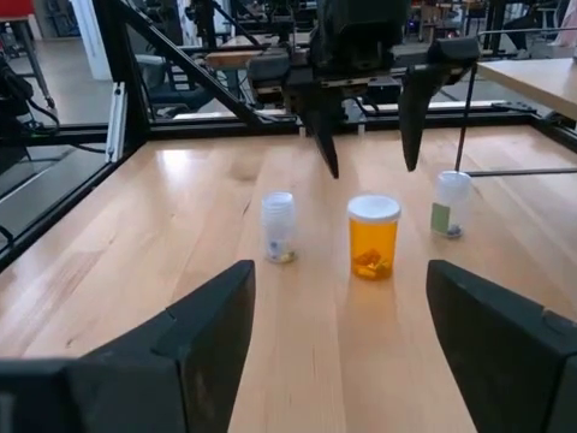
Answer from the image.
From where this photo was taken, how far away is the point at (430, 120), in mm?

703 mm

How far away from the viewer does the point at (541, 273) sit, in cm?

33.2 cm

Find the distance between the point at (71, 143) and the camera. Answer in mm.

766 mm

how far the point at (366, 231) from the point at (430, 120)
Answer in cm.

47.2 cm

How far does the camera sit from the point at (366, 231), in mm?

319 mm

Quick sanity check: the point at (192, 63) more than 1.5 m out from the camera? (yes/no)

no

